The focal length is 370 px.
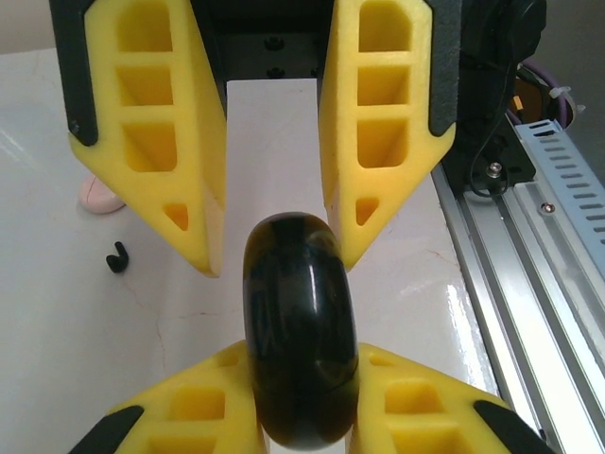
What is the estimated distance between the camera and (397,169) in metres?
0.081

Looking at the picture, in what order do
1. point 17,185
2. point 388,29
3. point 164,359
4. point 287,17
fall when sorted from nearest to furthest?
point 388,29 < point 287,17 < point 164,359 < point 17,185

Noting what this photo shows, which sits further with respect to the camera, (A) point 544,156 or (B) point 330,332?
(A) point 544,156

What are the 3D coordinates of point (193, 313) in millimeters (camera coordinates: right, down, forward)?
(-82, 65, 279)

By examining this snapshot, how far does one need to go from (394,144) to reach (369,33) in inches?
1.00

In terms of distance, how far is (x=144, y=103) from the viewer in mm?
85

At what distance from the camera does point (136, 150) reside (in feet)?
0.272

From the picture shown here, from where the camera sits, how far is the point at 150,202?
0.079m

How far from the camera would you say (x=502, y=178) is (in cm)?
30.9

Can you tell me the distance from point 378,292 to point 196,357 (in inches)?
5.42

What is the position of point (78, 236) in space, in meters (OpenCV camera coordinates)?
(-0.204, 0.010, 0.335)

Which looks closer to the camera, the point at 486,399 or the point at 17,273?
the point at 486,399

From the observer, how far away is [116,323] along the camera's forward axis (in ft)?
0.920

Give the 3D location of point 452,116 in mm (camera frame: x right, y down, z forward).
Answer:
(32, -24, 80)

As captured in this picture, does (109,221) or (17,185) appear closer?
(109,221)

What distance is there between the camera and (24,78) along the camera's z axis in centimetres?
51.8

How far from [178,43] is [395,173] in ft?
0.174

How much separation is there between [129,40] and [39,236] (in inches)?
13.30

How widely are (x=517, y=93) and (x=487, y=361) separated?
11.07 inches

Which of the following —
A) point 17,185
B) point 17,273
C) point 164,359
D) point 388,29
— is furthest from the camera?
point 17,185

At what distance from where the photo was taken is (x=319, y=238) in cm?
7.4

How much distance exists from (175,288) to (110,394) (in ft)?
0.276

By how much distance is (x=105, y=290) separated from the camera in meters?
0.298
